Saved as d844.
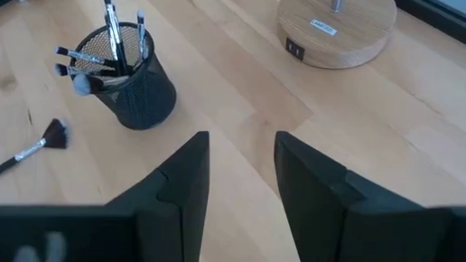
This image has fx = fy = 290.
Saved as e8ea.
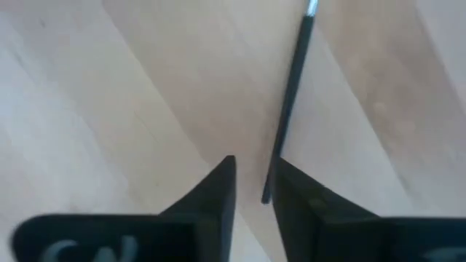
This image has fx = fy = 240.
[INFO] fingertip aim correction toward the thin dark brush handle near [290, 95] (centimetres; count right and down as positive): 2.2, -2.8
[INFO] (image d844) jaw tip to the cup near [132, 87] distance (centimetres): 20.9
